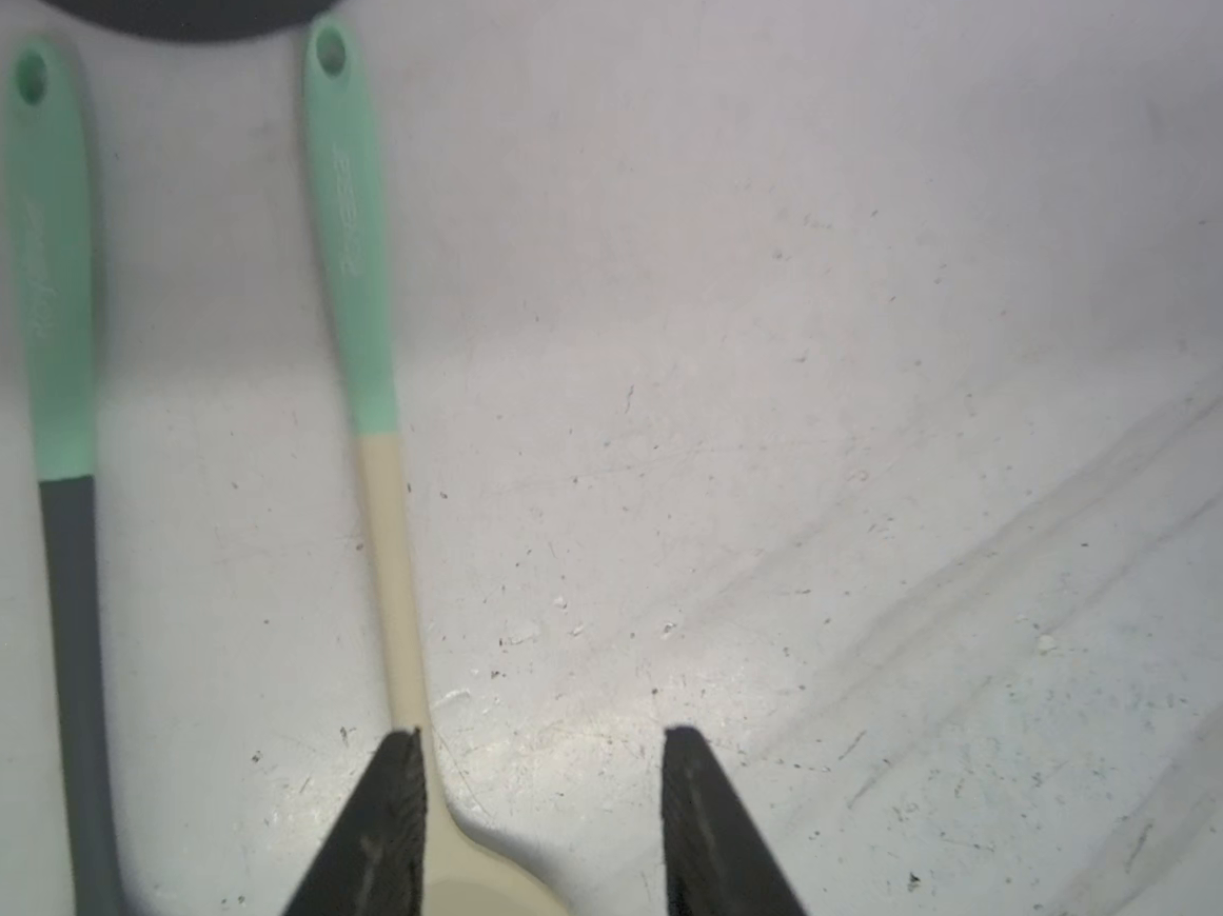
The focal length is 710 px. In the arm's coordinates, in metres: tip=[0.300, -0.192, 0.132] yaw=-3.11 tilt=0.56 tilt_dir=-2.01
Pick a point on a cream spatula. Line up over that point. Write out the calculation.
Cream spatula: pixel (385, 578)
Where the gripper would land: (425, 552)
Gap right in the image ≈ -0.011 m
Gap up in the image ≈ -0.007 m
Image right, in the arm's axes = (cos(yaw), sin(yaw)) = (cos(-3.11), sin(-3.11)) = (-1.000, -0.032)
Image up, in the arm's axes = (-sin(yaw), cos(yaw)) = (0.032, -1.000)
Move = gap right × image right + gap up × image up = -0.011 × (-1.000, -0.032) + (-0.007) × (0.032, -1.000) = (0.011, 0.007) m
New position = tip + move = (0.300, -0.192) + (0.011, 0.007) = (0.311, -0.185) m
Distance to move = √(0.011² + 0.007²) = 0.013 m
Lined up already (within 0.02 m)? 0.013 < 0.02, so yes
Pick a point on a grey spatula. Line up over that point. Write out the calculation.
Grey spatula: pixel (67, 578)
Where the gripper would land: (425, 552)
Gap right in the image ≈ -0.091 m
Gap up in the image ≈ 0.000 m
Image right, in the arm's axes = (cos(yaw), sin(yaw)) = (cos(-3.11), sin(-3.11)) = (-1.000, -0.032)
Image up, in the arm's axes = (-sin(yaw), cos(yaw)) = (0.032, -1.000)
Move = gap right × image right + gap up × image up = -0.091 × (-1.000, -0.032) + 0.000 × (0.032, -1.000) = (0.091, 0.003) m
New position = tip + move = (0.300, -0.192) + (0.091, 0.003) = (0.391, -0.189) m
Distance to move = √(0.091² + 0.003²) = 0.091 m
Lined up already (within 0.02 m)? 0.091 ≥ 0.02, so no
